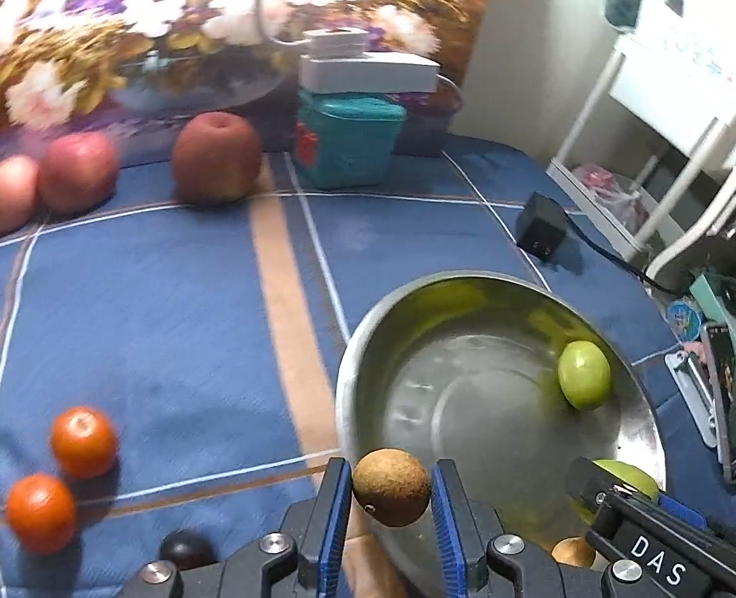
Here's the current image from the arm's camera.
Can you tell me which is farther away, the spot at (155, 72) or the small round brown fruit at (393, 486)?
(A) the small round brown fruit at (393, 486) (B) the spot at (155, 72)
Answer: B
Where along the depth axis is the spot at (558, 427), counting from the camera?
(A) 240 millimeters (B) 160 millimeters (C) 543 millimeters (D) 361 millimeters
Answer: A
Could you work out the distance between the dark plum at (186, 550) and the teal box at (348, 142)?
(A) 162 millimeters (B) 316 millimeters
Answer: B
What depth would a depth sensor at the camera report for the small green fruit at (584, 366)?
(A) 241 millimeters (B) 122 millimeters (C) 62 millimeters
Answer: A
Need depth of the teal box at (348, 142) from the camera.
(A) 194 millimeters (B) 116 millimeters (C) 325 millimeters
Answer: C
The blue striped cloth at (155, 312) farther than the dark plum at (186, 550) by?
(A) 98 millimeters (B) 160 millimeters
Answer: A
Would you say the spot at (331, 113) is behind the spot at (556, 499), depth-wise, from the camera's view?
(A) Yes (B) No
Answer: A
